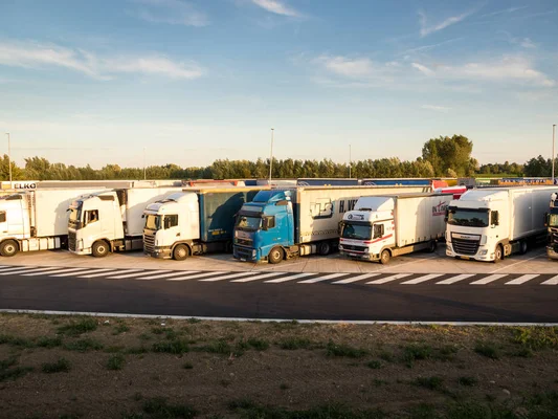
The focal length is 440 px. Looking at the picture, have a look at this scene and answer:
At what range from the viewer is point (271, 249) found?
71.6ft

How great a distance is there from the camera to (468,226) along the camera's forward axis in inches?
828

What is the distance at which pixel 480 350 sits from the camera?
9.69 meters

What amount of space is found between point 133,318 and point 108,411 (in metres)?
5.87

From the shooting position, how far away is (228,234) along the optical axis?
2495cm

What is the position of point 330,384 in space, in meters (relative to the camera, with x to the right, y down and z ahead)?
(0.94, 3.21, 8.05)

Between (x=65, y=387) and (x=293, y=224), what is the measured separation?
1558 cm

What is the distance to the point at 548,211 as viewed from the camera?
2552 centimetres

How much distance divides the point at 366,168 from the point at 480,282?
62615 mm

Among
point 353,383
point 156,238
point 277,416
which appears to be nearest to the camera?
point 277,416

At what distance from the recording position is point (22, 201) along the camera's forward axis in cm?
2543

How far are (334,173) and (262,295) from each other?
210 feet

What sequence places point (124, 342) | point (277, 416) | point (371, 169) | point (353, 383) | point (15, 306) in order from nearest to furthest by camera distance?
point (277, 416), point (353, 383), point (124, 342), point (15, 306), point (371, 169)

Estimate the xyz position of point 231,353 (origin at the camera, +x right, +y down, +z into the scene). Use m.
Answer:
(-1.04, 3.17, 9.68)

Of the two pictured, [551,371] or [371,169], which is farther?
[371,169]

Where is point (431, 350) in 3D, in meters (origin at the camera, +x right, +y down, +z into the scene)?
(3.38, 3.11, 9.70)

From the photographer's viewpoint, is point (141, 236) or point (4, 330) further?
point (141, 236)

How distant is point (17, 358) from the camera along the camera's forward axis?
936 cm

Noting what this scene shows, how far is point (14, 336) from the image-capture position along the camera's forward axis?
35.5ft

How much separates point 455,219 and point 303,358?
14902mm

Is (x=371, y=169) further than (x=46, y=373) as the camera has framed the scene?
Yes

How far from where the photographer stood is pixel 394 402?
7.31 metres

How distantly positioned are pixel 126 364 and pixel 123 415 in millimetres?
2282
